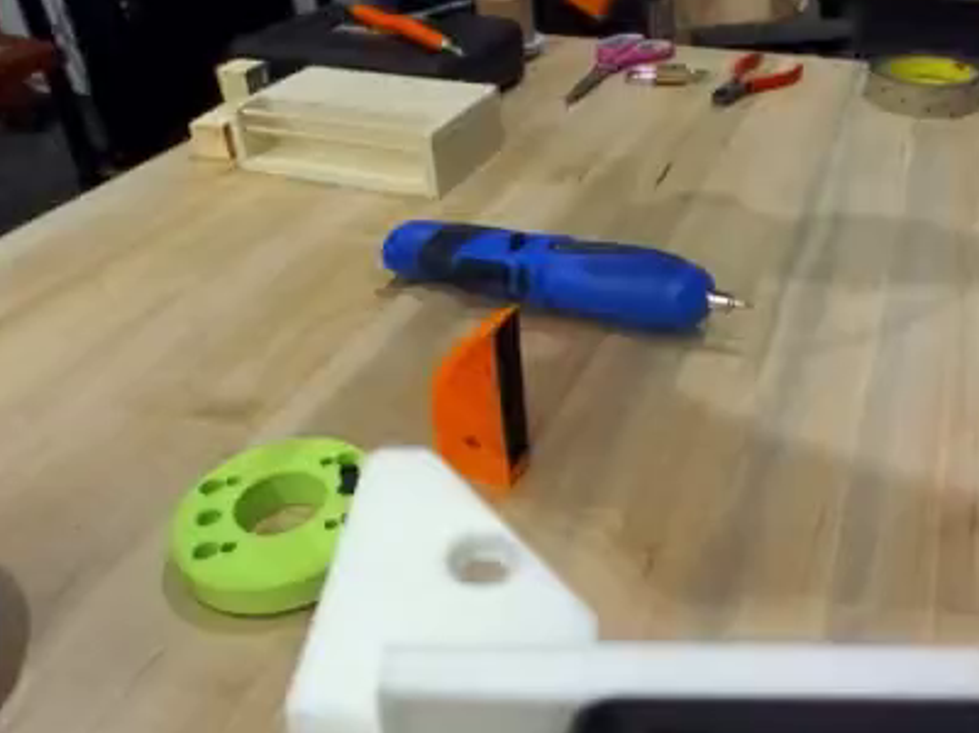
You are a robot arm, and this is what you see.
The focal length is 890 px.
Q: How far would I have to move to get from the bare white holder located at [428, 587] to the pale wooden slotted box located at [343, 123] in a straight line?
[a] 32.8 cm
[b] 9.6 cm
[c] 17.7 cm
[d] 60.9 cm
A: d
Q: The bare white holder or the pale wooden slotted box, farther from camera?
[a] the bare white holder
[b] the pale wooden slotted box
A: b
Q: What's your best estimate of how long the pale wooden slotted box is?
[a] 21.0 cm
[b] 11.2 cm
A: a
